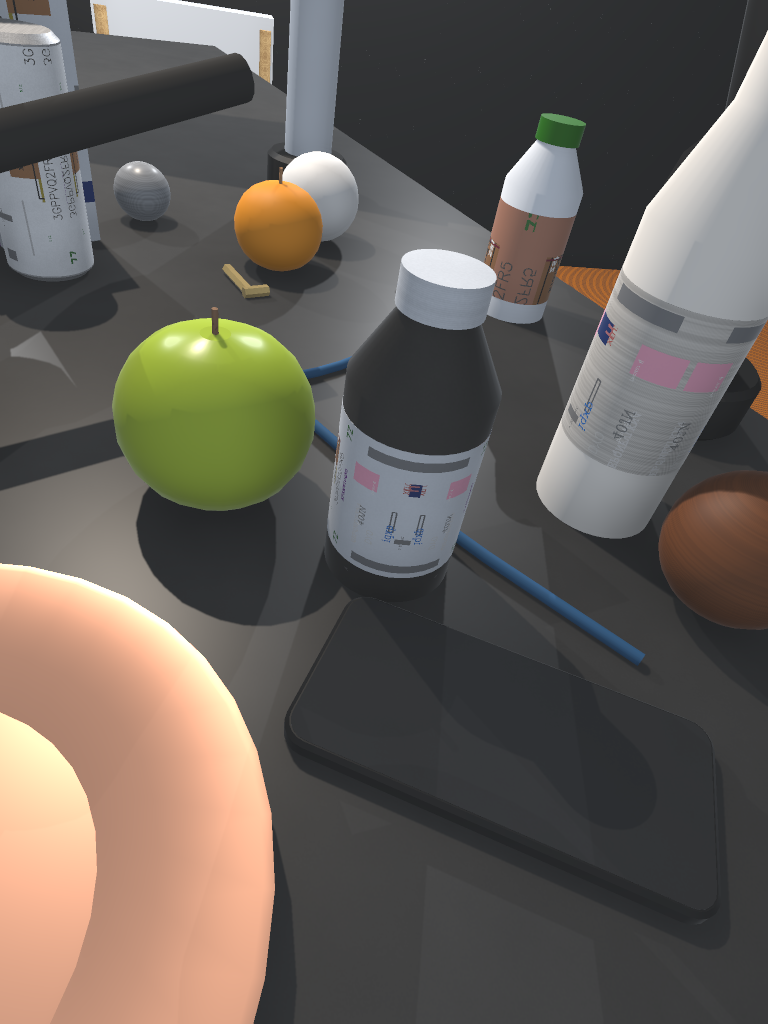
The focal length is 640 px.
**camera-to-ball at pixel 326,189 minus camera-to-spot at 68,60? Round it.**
Approximately 9 cm.

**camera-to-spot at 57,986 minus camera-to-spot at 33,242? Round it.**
Approximately -25 cm.

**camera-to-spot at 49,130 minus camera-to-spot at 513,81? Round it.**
Approximately -220 cm.

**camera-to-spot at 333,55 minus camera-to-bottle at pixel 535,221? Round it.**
Approximately 12 cm.

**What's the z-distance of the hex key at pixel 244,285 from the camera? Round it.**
45 cm.

